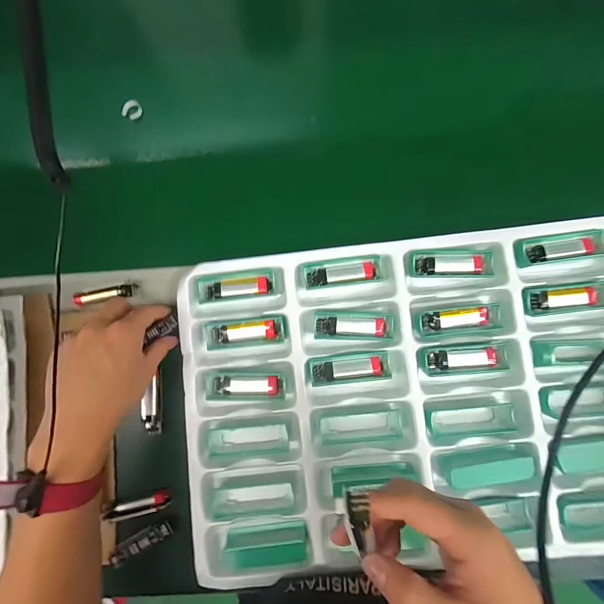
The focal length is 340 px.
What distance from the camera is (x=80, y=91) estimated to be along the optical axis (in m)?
0.684

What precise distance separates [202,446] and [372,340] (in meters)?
0.201

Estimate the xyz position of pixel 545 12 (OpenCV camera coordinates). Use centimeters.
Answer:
(47.3, -56.1, 65.9)

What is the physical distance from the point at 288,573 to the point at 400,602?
0.181m

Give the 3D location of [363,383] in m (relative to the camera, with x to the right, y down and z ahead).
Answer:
(0.063, 0.084, 0.349)

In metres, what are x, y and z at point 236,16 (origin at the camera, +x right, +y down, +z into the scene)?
(-0.171, -0.739, 0.880)

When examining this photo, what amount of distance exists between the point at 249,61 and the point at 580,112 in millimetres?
804

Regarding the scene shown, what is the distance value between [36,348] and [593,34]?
982 mm

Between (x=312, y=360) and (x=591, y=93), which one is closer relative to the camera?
(x=312, y=360)

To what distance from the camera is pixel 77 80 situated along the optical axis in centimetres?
66.2

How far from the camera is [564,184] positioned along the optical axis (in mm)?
656

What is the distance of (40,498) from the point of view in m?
0.235

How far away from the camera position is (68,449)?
9.78 inches

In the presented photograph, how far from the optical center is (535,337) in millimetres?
340

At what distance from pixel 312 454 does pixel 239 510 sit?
0.089m

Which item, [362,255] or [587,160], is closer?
[362,255]

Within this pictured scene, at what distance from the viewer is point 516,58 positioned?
2.364 ft

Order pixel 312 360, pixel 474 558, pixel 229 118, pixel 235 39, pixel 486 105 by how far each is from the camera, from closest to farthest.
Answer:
1. pixel 474 558
2. pixel 312 360
3. pixel 486 105
4. pixel 235 39
5. pixel 229 118

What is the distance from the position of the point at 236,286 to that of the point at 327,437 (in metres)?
0.183

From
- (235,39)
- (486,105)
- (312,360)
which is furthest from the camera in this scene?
(235,39)

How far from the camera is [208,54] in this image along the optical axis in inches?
36.23

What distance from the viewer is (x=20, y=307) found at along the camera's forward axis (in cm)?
34.6

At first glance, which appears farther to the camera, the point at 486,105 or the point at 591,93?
the point at 486,105
